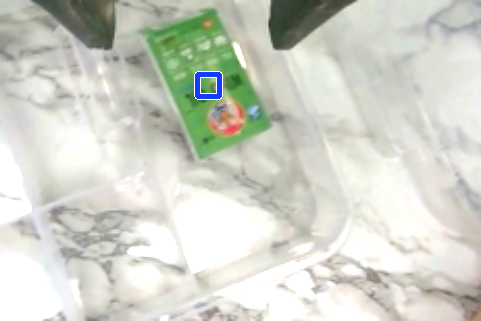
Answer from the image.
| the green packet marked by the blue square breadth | 33 millimetres. |
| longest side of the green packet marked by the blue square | 56 millimetres. |
